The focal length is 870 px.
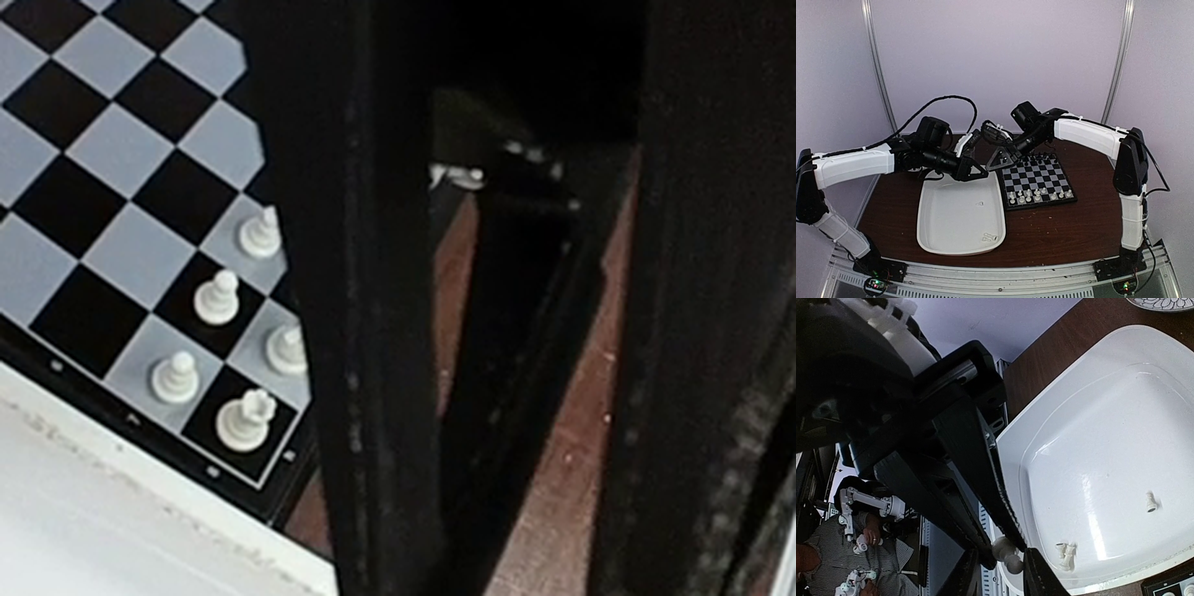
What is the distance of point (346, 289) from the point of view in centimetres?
8.2

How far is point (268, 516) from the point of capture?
0.29 m

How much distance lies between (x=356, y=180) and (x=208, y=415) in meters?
0.23

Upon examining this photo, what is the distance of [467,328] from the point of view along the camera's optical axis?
0.366ft

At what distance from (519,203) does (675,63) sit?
59 millimetres

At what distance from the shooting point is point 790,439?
3.15 inches

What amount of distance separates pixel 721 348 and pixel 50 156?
29.6cm

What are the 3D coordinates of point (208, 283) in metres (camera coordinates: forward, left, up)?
(0.306, 0.067, 0.005)

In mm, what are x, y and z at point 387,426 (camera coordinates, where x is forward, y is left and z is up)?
(84, 1, -12)

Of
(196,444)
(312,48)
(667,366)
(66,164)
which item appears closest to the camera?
(667,366)

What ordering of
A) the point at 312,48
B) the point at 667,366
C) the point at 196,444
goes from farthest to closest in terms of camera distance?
1. the point at 196,444
2. the point at 312,48
3. the point at 667,366

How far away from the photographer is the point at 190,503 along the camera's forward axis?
214mm

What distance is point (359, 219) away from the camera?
81 millimetres

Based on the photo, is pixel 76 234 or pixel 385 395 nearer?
pixel 385 395

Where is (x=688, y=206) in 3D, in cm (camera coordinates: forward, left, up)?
(5.9, -2.1, 0.7)

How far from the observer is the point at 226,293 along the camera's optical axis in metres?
0.30

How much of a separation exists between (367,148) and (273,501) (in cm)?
22.9

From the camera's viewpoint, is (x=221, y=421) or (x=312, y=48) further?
(x=221, y=421)

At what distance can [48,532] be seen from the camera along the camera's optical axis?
0.26m

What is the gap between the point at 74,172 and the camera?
1.011 feet

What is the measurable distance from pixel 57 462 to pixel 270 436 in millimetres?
94

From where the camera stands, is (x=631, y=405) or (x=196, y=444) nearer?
(x=631, y=405)
